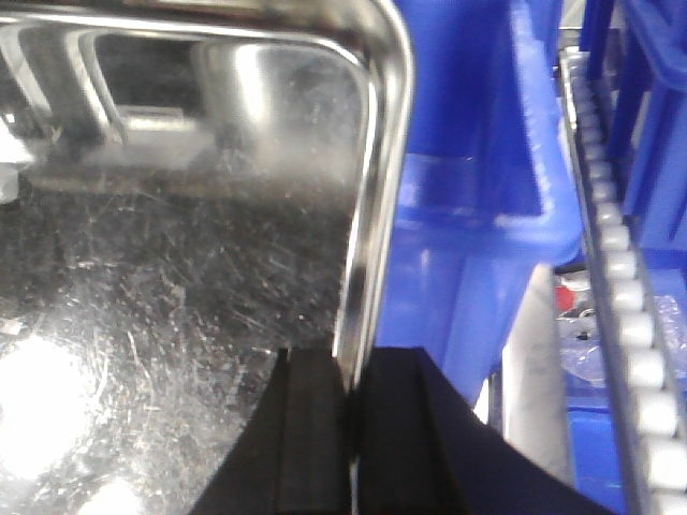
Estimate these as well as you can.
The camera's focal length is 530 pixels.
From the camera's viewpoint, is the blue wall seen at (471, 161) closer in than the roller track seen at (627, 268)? No
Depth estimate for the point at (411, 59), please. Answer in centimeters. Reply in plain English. In camera coordinates, the point at (411, 59) has a depth of 17.7 centimeters.
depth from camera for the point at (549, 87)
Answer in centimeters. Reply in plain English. The point at (549, 87) has a depth from the camera of 30.5 centimeters.
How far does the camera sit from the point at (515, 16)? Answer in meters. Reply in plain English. The point at (515, 16) has a depth from the camera of 0.393 meters.
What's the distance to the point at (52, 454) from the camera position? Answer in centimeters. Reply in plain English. The point at (52, 454) appears at a camera distance of 16.7 centimeters.
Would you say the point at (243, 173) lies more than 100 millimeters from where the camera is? Yes
